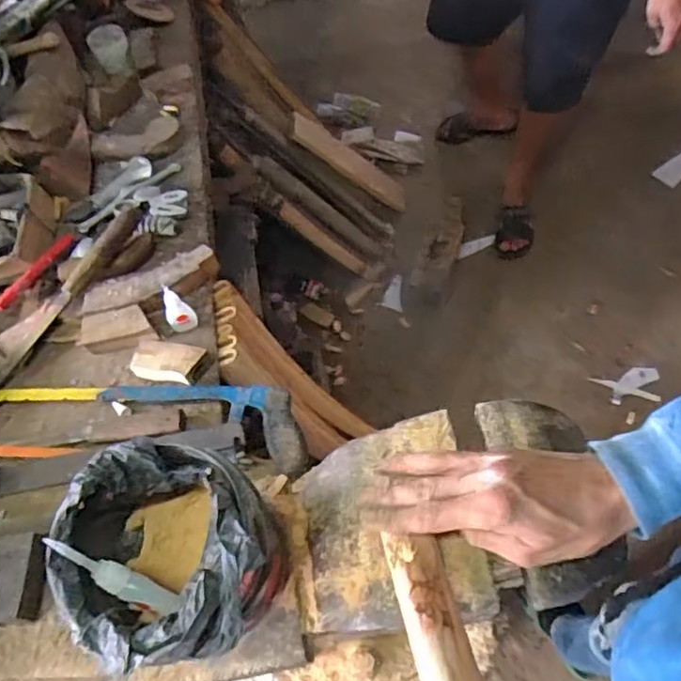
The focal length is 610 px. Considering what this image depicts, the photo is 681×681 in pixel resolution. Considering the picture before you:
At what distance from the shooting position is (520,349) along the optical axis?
1610 millimetres

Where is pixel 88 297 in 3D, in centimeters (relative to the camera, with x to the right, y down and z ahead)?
(-34.0, -5.7, 84.7)

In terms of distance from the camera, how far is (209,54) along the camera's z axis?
1.42 metres

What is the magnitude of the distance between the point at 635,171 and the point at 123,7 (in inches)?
62.04

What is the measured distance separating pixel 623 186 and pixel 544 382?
0.80m

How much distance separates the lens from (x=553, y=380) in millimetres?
1552

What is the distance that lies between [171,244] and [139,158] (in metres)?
0.18

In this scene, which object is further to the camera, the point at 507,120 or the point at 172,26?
the point at 507,120

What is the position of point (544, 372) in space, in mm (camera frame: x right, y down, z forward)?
(526, 84, 1561)

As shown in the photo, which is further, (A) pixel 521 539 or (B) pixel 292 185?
(B) pixel 292 185

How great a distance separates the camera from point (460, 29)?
1459mm

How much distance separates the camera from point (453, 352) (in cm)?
160.8

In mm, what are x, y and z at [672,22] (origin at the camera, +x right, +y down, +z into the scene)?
(580, -555, 1072)

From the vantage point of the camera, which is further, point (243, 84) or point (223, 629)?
point (243, 84)

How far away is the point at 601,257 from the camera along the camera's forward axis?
1.83 metres

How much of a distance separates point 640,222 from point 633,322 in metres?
0.41

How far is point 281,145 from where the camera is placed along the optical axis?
1596mm

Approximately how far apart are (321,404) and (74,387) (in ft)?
1.57

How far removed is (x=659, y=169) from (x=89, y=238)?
178.9 centimetres

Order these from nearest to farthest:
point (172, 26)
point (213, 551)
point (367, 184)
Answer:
point (213, 551) < point (172, 26) < point (367, 184)

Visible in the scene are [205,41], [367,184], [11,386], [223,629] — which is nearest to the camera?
[223,629]

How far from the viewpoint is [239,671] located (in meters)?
0.46

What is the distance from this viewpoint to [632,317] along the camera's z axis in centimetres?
167.9
